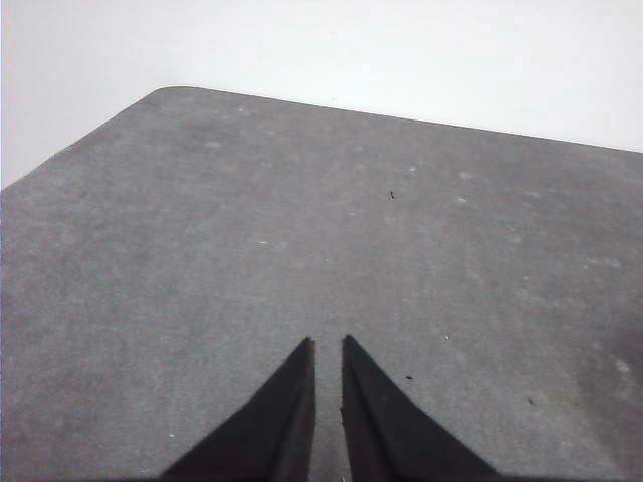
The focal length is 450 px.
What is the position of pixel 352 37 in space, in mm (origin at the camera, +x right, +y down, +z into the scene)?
(33, -297, 665)

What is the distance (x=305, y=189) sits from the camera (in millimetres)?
469

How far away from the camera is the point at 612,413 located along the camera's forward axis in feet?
0.893

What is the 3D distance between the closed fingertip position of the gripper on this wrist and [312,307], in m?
0.195

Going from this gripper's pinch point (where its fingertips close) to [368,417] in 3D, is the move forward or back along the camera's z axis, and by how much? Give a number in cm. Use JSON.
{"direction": "back", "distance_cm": 4.0}

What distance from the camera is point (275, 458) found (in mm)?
75

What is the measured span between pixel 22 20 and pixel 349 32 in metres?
0.464

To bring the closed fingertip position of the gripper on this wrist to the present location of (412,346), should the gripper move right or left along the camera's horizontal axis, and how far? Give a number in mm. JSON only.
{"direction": "right", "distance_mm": 53}

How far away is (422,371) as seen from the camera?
0.281 m

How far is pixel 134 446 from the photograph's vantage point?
218mm

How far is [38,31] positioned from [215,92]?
0.845ft

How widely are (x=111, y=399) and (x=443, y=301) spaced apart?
0.227m

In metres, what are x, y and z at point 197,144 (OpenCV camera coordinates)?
(-0.153, -0.114, 0.533)

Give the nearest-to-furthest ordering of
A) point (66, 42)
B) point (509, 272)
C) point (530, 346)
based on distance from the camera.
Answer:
point (530, 346)
point (509, 272)
point (66, 42)

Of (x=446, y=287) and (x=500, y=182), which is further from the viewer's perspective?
(x=500, y=182)

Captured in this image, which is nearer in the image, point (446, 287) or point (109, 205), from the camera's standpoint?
point (446, 287)

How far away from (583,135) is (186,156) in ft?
1.990

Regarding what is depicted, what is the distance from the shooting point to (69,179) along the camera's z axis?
0.426 metres

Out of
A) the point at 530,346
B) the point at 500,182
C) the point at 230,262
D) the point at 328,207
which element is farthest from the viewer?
the point at 500,182

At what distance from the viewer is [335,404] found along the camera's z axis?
0.252m

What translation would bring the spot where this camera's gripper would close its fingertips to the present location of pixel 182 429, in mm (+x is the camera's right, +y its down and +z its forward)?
(-74, 64, 105)

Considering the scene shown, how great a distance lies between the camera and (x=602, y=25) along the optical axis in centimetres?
64.0

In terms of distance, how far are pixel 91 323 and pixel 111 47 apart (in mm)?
544

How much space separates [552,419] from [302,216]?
253 millimetres

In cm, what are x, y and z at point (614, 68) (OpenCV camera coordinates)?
(41.7, -25.3, 66.9)

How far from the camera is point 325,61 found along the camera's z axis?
26.95 inches

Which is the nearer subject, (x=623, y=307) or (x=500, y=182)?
(x=623, y=307)
